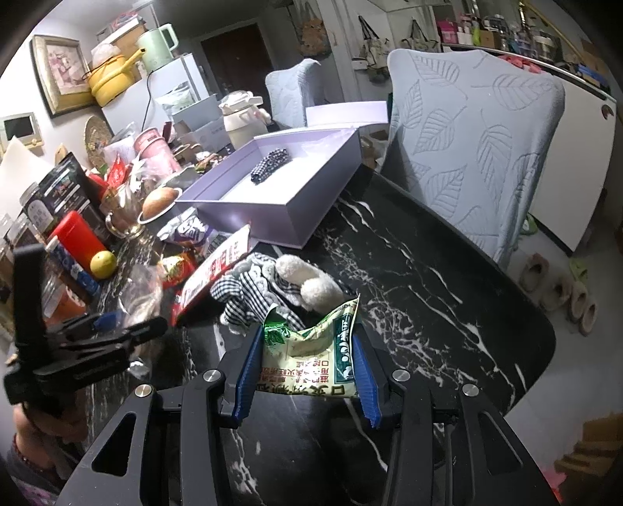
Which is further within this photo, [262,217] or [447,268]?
[262,217]

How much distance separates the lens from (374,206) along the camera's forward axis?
0.915 ft

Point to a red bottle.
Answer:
(78,234)

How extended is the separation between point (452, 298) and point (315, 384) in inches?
5.63

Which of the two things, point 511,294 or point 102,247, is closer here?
point 511,294

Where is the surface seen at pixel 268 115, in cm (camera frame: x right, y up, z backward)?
(-9.5, 36.8, -49.8)

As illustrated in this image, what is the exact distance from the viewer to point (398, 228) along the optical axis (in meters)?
0.245

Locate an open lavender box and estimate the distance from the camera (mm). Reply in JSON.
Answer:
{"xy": [280, 191], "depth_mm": 354}

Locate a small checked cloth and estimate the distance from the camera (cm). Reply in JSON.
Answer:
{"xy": [271, 166], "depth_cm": 40.6}

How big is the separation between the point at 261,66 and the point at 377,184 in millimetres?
3917

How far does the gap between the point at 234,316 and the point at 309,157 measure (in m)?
0.339

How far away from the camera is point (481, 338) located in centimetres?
14.5

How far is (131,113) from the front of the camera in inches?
28.50

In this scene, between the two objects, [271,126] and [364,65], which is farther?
[364,65]

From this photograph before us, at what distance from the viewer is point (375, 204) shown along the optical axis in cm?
28.1

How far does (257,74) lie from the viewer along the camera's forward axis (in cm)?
280.7

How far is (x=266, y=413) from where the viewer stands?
0.504 ft

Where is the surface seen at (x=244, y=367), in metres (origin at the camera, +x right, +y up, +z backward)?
(-0.024, -0.038, -0.082)

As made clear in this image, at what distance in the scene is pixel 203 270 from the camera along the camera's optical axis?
23.6cm

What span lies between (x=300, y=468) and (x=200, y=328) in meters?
0.164
